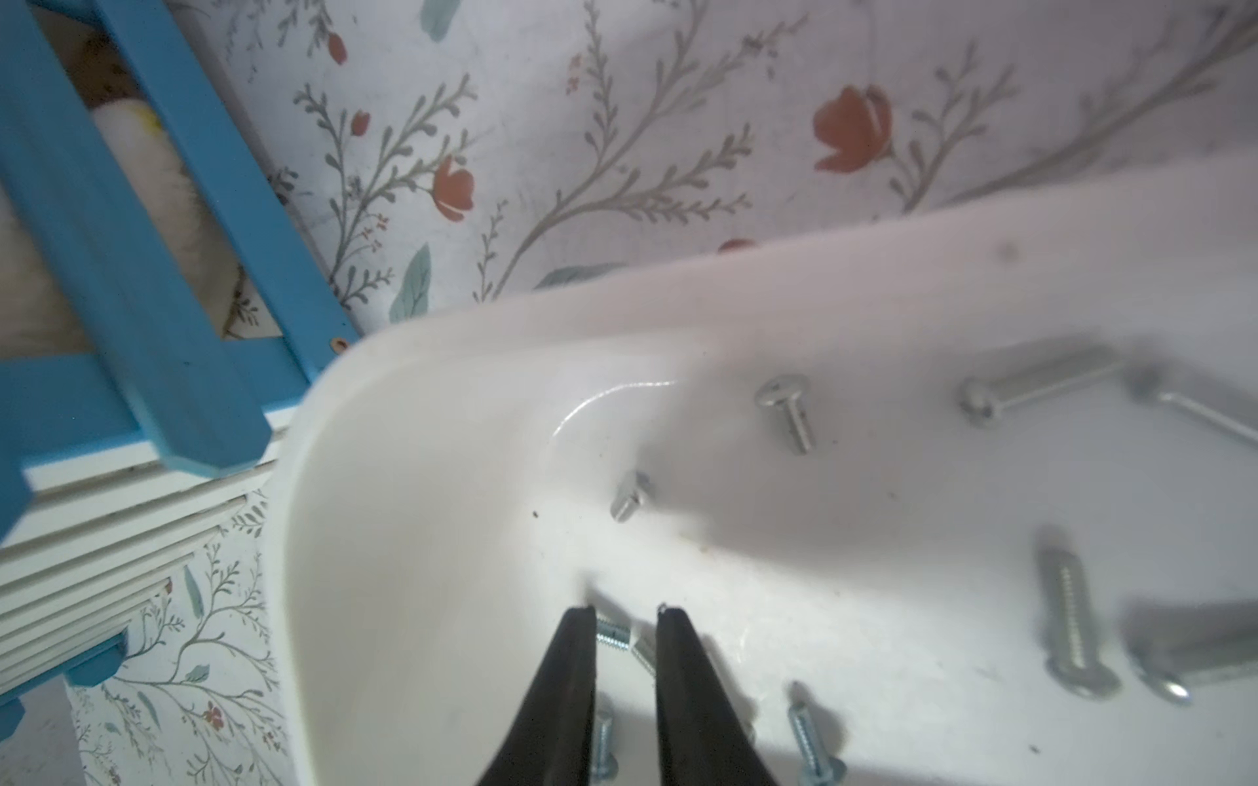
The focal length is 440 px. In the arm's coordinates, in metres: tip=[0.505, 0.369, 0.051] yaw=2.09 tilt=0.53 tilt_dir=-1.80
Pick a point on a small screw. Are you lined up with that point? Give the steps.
Small screw: pixel (612, 638)
Where the gripper would land: (662, 578)
Offset right in the picture ≈ -0.013 m
Offset up in the picture ≈ -0.019 m
Picture right, in the arm's axes = (cos(yaw), sin(yaw)) = (cos(2.09), sin(2.09)) = (-0.496, 0.868)
Picture up, in the arm's axes = (-sin(yaw), cos(yaw)) = (-0.868, -0.496)
Move = offset right × picture right + offset up × picture up = -0.013 × (-0.496, 0.868) + (-0.019) × (-0.868, -0.496) = (0.023, -0.002) m
Goal = tip + move = (0.505, 0.369) + (0.023, -0.002) = (0.528, 0.367) m
Distance to move = √(0.023² + (-0.002)²) = 0.023 m
Lined up (within 0.02 m)? 0.023 ≥ 0.02, so no
